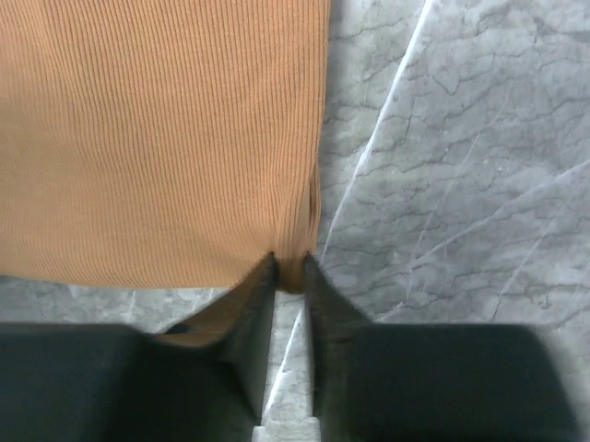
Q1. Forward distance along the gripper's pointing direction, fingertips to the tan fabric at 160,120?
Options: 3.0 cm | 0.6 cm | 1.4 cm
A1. 3.0 cm

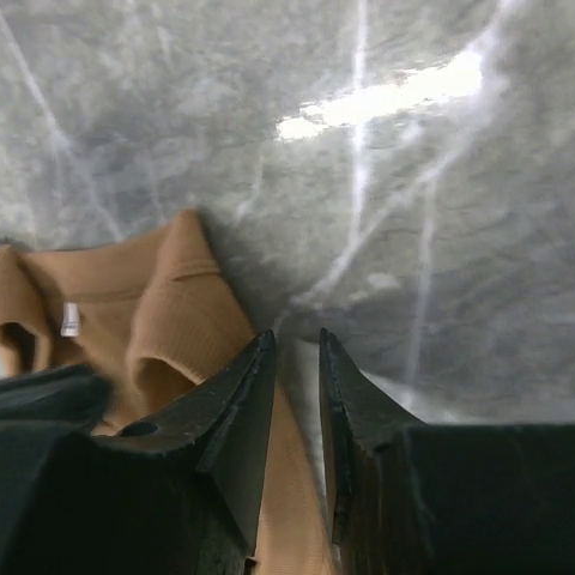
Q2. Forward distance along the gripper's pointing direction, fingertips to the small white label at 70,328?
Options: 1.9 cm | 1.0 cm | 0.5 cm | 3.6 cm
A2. 3.6 cm

